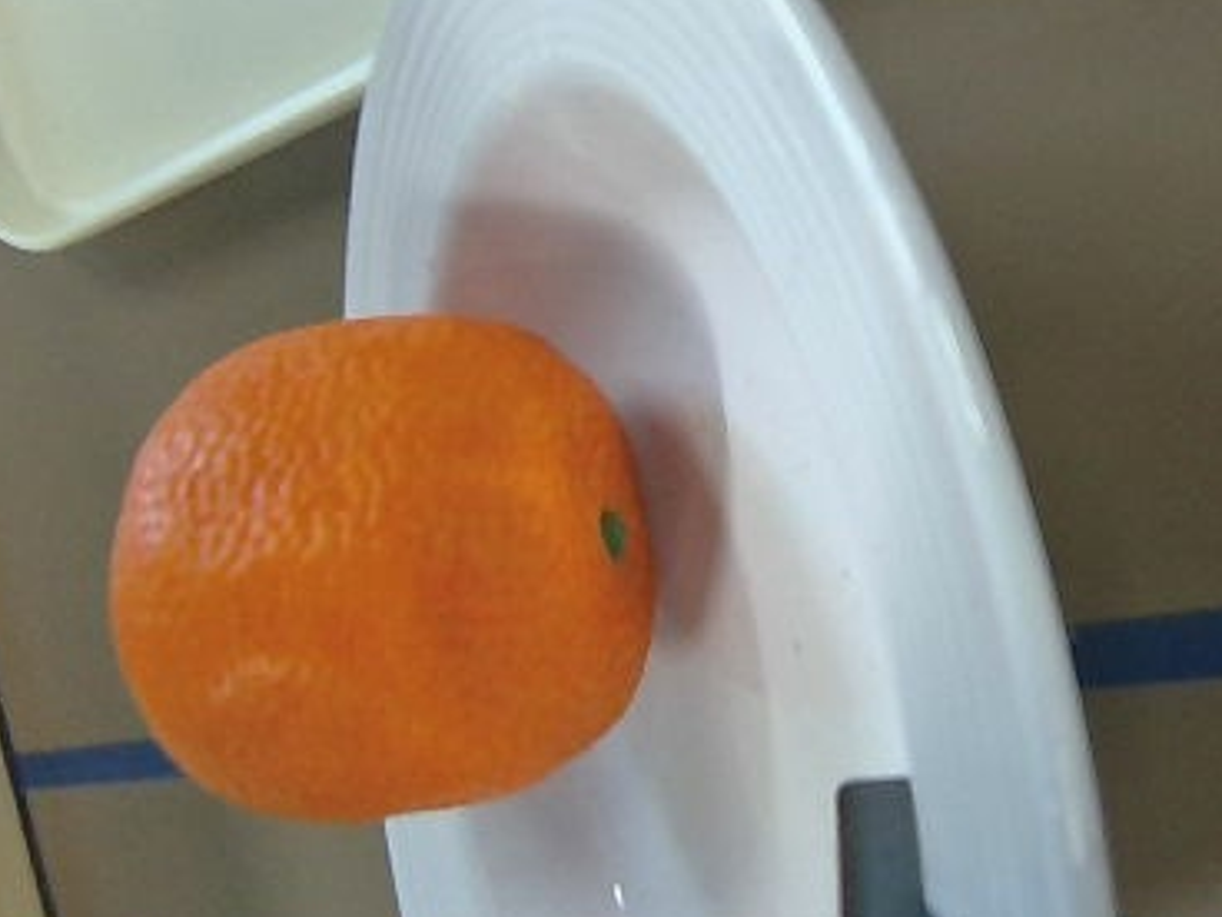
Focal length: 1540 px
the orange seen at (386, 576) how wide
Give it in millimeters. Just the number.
65
